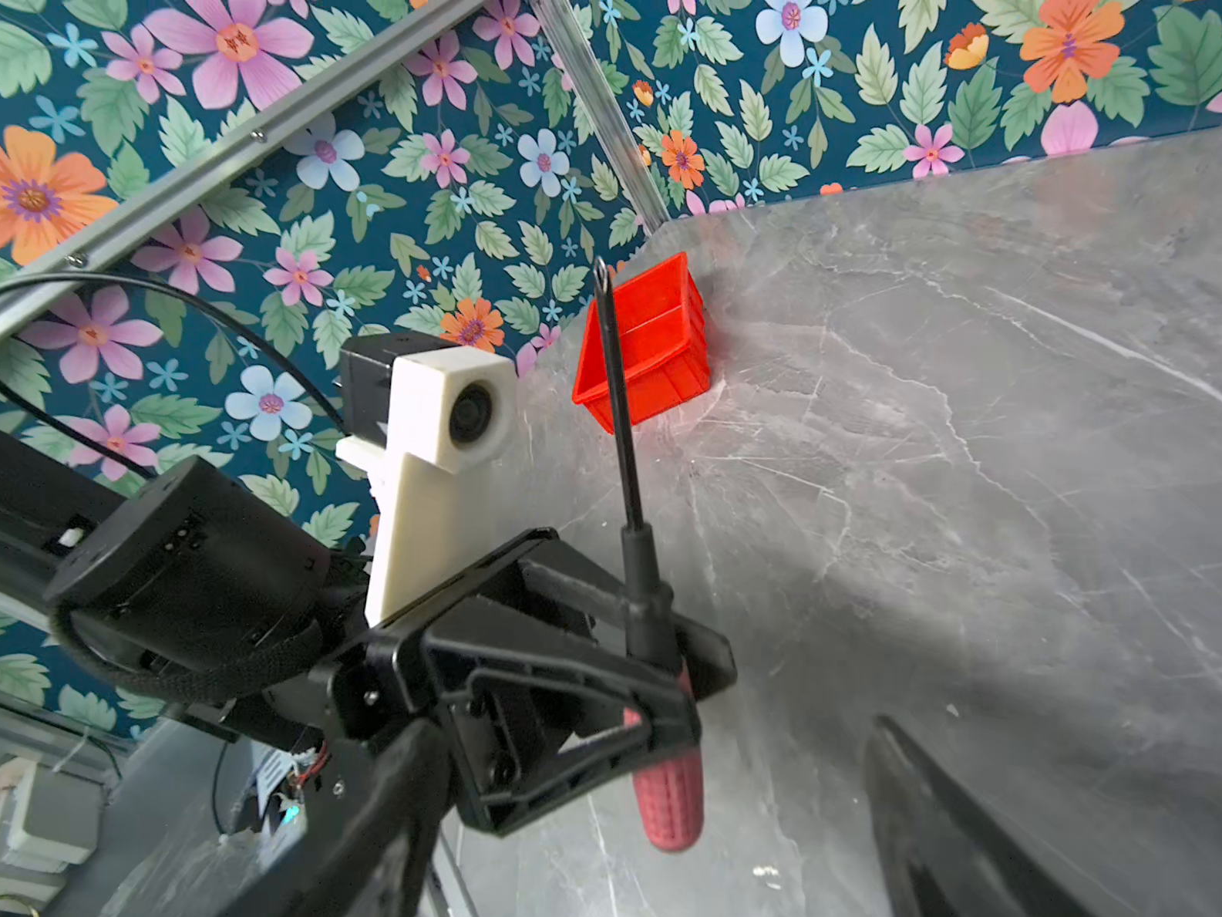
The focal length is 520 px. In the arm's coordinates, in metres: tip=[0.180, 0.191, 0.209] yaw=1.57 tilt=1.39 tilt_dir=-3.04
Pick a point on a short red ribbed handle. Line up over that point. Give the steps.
Short red ribbed handle: at (667, 785)
Where the gripper would land: below the picture
Offset right in the picture: about -0.019 m
Offset up in the picture: about 0.012 m
Picture right, in the arm's axes = (cos(yaw), sin(yaw)) = (cos(1.57), sin(1.57)) = (0.001, 1.000)
Picture up, in the arm's axes = (-sin(yaw), cos(yaw)) = (-1.000, 0.001)
Move = offset right * picture right + offset up * picture up = -0.019 * (0.001, 1.000) + 0.012 * (-1.000, 0.001) = (-0.012, -0.019) m
Target = tip + move = (0.180, 0.191) + (-0.012, -0.019) = (0.168, 0.172) m
Length of the move = sqrt((-0.012)^2 + (-0.019)^2) = 0.022 m
Lined up before the move (within 0.02 m)? 0.022 >= 0.02, so no
